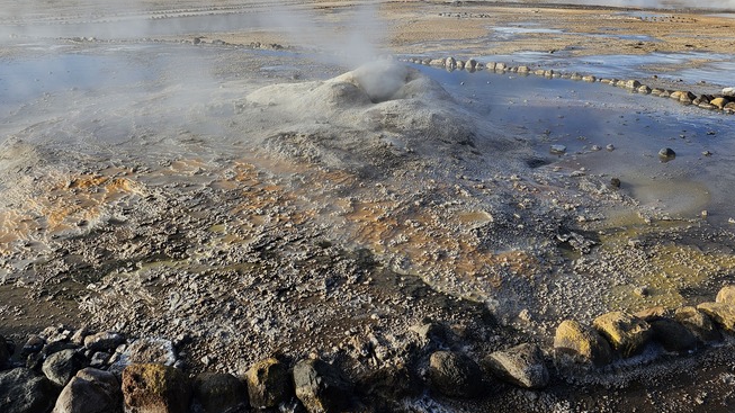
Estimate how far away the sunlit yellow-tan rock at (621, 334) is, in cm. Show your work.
Endpoints: (606, 313), (640, 352)
Physical span ≈ 26.5 cm
Apparent span = √((640 - 606)² + (352 - 313)²) = 52 px
Focal length ≈ 580 px
Depth = focal length · physical span / apparent span = 580 · 26.5 / 52 = 295.6 cm
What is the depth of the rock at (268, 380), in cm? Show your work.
Endpoints: (268, 357), (267, 409)
Physical span ≈ 23.0 cm
Apparent span = √((268 - 267)² + (409 - 357)²) = 52 px
Depth = focal length · physical span / apparent span = 580 · 23.0 / 52 = 256.5 cm
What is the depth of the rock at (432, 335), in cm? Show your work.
Endpoints: (409, 328), (454, 340)
Physical span ≈ 24.3 cm
Apparent span = √((454 - 409)² + (340 - 328)²) = 47 px
Depth = focal length · physical span / apparent span = 580 · 24.3 / 47 = 299.9 cm
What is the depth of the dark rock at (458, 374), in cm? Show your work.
Endpoints: (426, 374), (482, 374)
Physical span ≈ 26.5 cm
Apparent span = 482 - 426 = 56 px
Depth = focal length · physical span / apparent span = 580 · 26.5 / 56 = 274.5 cm
